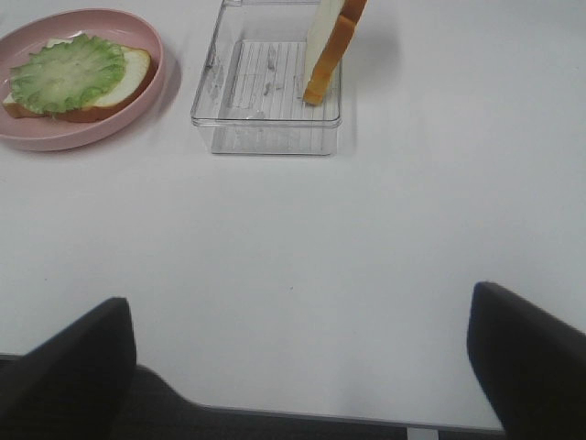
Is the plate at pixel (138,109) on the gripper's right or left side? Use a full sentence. To line up with the plate at pixel (138,109), the gripper must shift left.
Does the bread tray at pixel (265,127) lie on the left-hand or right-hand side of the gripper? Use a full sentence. The side of the gripper that the bread tray at pixel (265,127) is on is the left.
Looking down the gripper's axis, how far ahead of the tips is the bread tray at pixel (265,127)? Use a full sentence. Along where the gripper points, the separation between its tips and the bread tray at pixel (265,127) is 11.4 inches.
